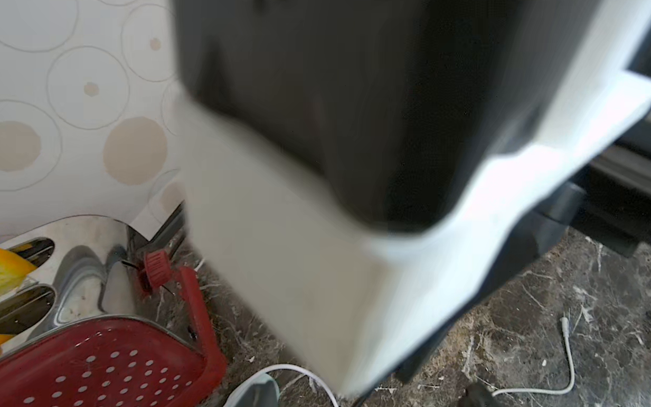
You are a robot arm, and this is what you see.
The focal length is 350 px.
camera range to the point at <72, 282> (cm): 34.6
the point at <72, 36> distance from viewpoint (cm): 48.7
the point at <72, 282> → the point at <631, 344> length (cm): 57.7
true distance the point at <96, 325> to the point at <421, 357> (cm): 30.7
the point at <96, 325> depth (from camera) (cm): 32.6
